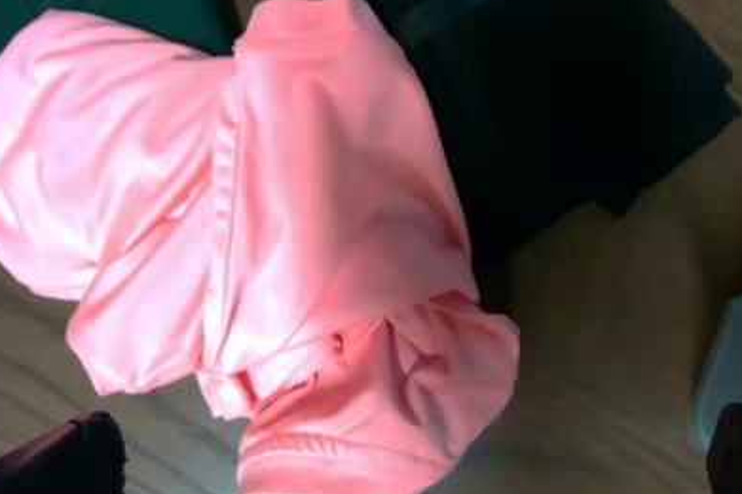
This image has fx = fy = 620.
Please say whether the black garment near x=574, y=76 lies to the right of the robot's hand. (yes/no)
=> yes
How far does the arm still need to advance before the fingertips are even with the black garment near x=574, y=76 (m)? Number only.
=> 0.188
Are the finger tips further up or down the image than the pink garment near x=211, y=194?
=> down
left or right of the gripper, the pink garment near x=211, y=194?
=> left
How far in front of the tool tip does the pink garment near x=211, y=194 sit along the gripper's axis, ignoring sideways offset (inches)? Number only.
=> 5.3
